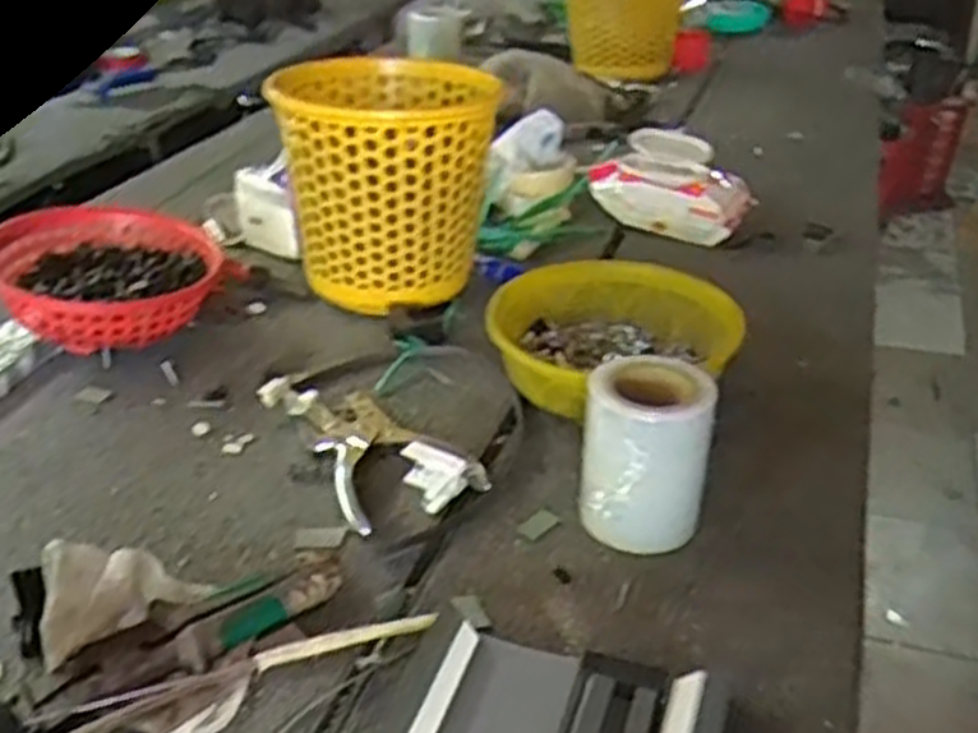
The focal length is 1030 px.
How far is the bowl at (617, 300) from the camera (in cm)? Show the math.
Endpoints: (507, 377), (738, 303)
Actual size ~ 19.3 cm
Size in the image = sqrt((738 - 507)**2 + (377 - 303)**2) = 243 px
Depth = focal length * actual size / size in the image = 1030 * 19.3 / 243 = 81.8 cm
